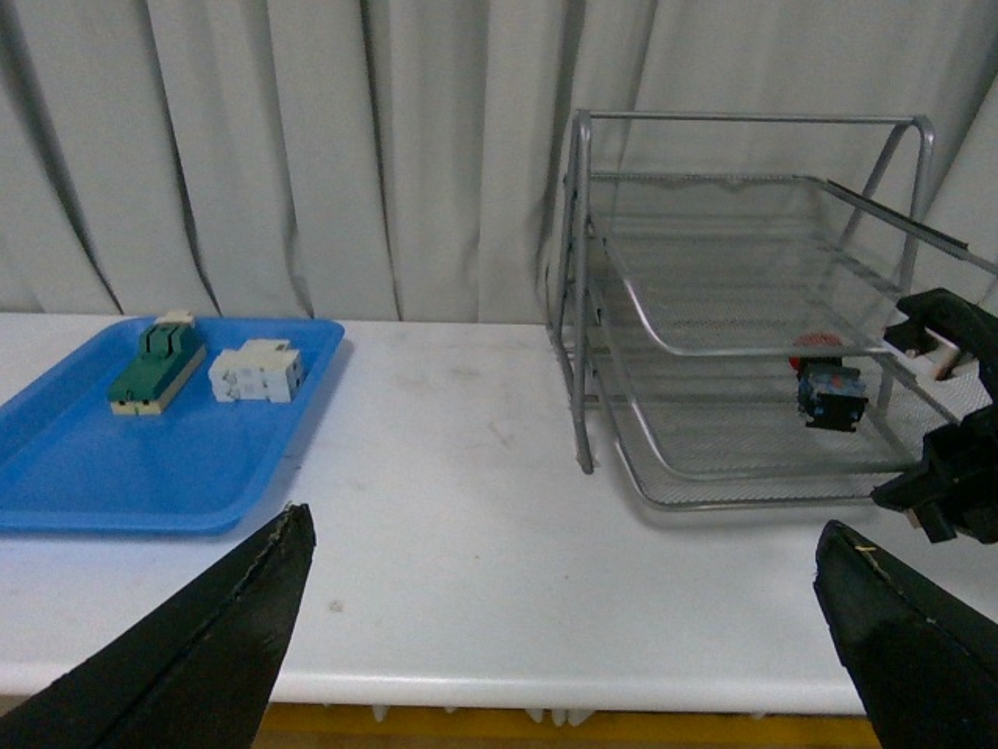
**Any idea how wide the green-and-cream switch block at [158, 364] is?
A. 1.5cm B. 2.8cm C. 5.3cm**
C

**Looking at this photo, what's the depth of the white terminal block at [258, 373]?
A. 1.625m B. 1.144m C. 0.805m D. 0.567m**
D

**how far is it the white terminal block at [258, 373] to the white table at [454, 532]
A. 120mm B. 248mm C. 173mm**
B

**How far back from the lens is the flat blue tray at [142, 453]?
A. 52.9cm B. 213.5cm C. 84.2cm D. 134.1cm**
A

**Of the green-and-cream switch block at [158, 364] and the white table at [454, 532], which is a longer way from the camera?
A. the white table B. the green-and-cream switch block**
B

